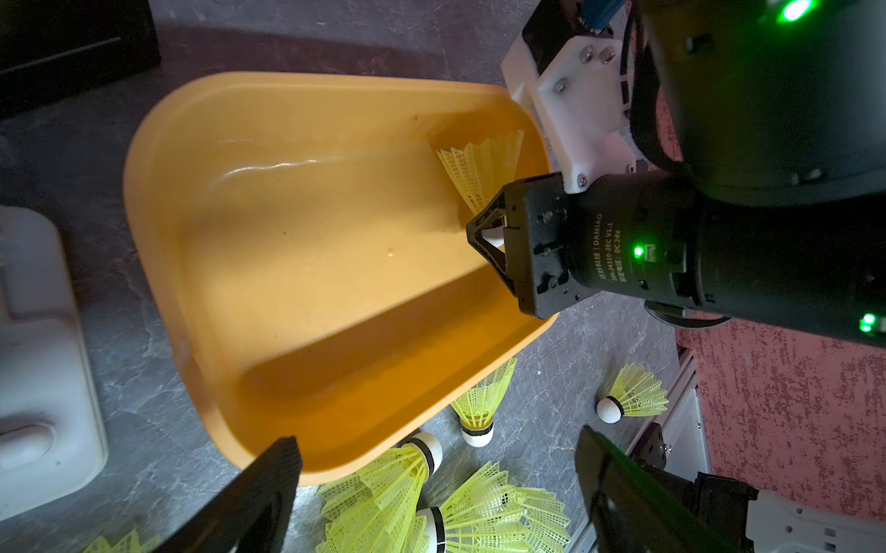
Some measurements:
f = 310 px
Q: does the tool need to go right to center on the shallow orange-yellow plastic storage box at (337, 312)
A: no
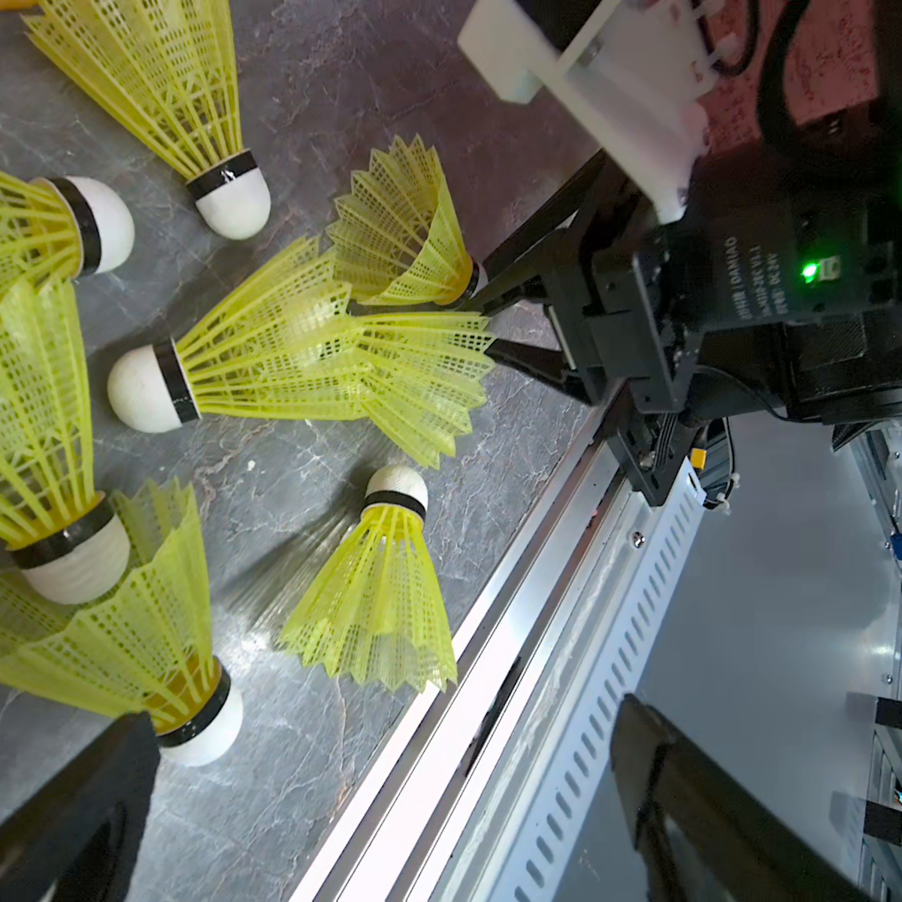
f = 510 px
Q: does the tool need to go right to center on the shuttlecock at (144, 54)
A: no
